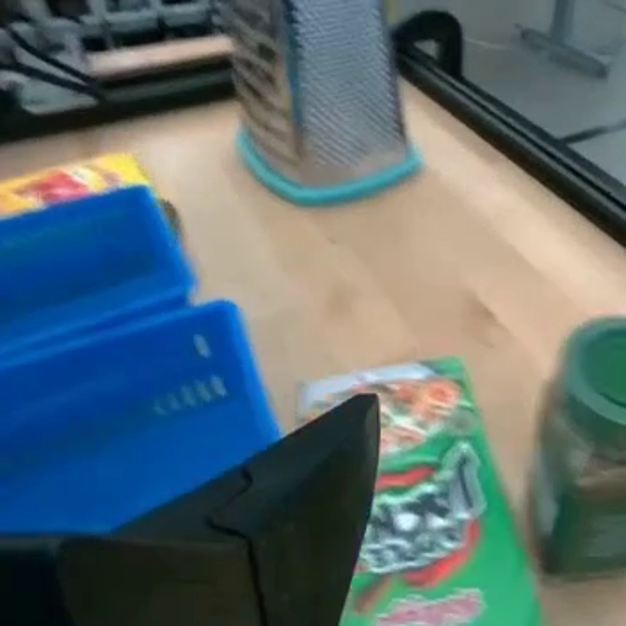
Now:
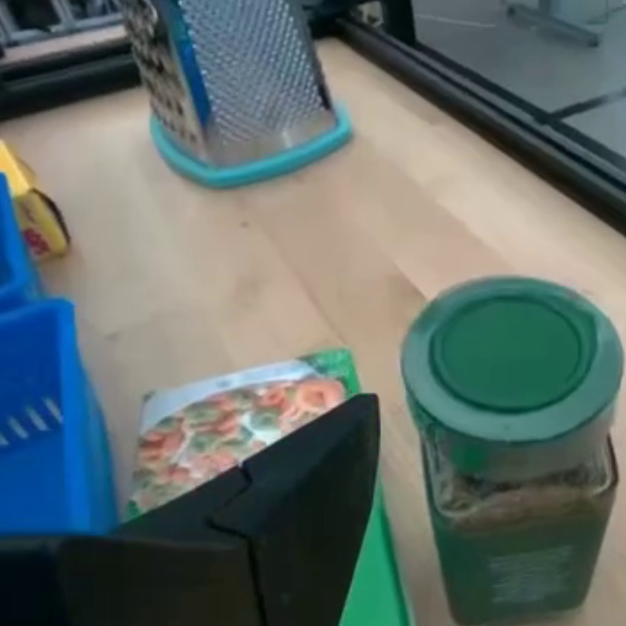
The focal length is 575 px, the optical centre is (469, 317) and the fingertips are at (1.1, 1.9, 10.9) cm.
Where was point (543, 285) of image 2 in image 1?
out of view
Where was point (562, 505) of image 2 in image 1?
out of view
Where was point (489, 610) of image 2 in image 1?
[577, 561]
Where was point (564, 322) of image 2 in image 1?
out of view
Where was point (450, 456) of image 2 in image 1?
[587, 438]
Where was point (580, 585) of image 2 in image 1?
out of view
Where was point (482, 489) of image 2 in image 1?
[605, 463]
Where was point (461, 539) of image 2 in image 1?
[580, 500]
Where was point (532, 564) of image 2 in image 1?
[620, 525]
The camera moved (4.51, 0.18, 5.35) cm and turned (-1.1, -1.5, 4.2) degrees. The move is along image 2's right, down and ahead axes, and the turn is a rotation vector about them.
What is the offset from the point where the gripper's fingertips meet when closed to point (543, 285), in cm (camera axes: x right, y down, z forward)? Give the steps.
In image 1: out of view, so can't triangulate
Estimated depth ≈ 12.4 cm
Right of the camera = (x − centre x) × depth ÷ focal length = (543 − 469) × 12.4 ÷ 575 = 1.6 cm
Down from the camera = (y − centre y) × depth ÷ focal length = (285 − 317) × 12.4 ÷ 575 = -0.7 cm
Offset = (right, down, depth) − fingertips = (1.6, -0.7, 12.4) − (1.1, 1.9, 10.9) = (0.5, -2.6, 1.5) cm
If I closed now, would that point be between the fingertips? no
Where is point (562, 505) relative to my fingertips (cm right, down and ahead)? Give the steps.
In image 1: out of view, so can't triangulate
Estimated depth ≈ 11.9 cm
Right of the camera = (x − centre x) × depth ÷ focal length = (562 − 469) × 11.9 ÷ 575 = 1.9 cm
Down from the camera = (y − centre y) × depth ÷ focal length = (505 − 317) × 11.9 ÷ 575 = 3.9 cm
Offset = (right, down, depth) − fingertips = (1.9, 3.9, 11.9) − (1.1, 1.9, 10.9) = (0.8, 2.0, 1.0) cm
If I closed now, would that point be between the fingertips? no
